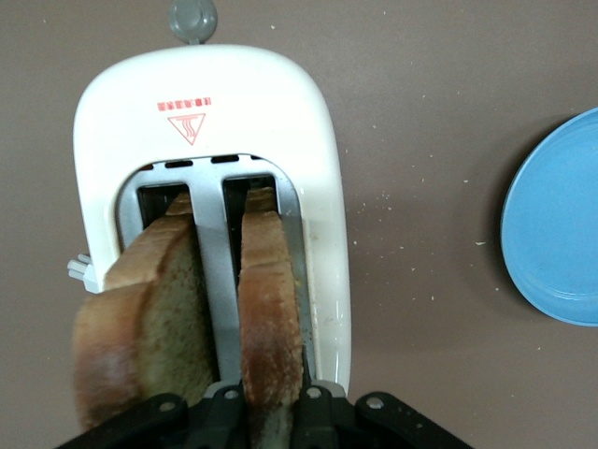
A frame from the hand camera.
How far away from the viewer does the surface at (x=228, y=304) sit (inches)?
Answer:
Roughly 7.3 in.
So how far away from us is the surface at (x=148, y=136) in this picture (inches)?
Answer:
Roughly 6.4 in.
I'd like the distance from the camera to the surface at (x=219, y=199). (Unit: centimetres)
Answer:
Roughly 17.4 cm.
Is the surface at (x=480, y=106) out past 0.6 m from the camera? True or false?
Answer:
False.
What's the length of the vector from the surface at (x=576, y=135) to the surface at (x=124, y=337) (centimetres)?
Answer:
Roughly 37.4 cm.
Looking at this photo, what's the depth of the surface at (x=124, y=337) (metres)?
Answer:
Roughly 0.112 m.
